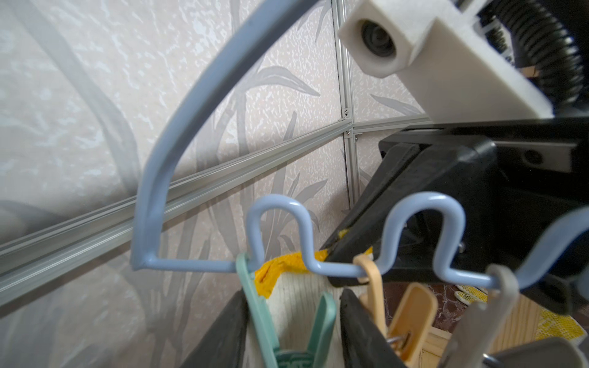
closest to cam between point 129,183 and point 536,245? point 536,245
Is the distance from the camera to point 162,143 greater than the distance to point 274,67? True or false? False.
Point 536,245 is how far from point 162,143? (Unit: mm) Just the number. 148
